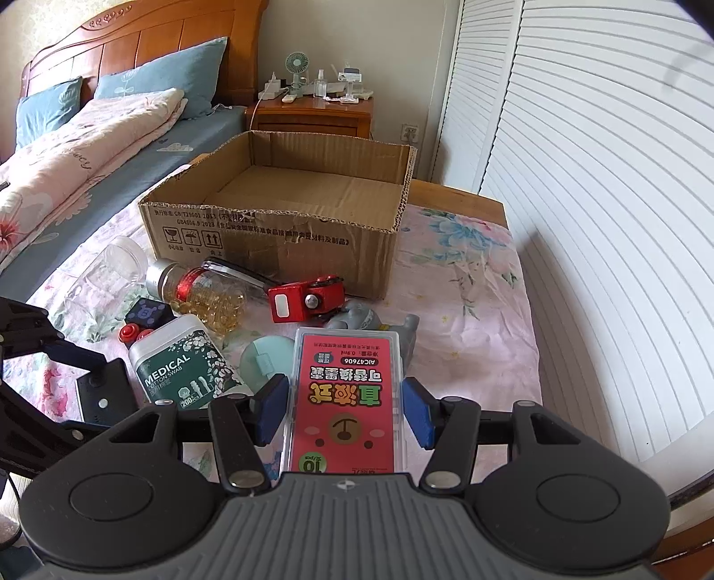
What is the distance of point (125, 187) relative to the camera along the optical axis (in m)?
0.65

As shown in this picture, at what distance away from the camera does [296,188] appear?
42.5 cm

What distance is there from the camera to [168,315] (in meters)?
0.25

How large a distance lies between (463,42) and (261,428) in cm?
144.9

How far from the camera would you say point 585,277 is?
1.200ft

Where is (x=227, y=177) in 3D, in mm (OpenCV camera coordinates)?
(-166, -182, 425)

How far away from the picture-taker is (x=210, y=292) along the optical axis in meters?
0.24

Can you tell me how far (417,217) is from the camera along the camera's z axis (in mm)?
412

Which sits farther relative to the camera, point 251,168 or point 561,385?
point 251,168

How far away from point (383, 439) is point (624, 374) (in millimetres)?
333

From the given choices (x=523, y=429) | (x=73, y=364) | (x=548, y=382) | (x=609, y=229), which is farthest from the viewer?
(x=548, y=382)

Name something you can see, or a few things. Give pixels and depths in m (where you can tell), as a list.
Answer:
- red card (346,397): 0.139 m
- floral cloth (468,286): 0.320 m
- open carton (285,210)

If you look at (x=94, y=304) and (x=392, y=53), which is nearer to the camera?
(x=94, y=304)

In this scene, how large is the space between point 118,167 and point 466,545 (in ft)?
3.47

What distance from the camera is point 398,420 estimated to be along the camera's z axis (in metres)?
0.13

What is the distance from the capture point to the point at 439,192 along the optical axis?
47.7cm

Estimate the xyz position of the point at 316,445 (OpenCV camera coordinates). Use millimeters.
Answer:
(-11, 56, 125)

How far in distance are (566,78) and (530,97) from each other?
14.0 centimetres
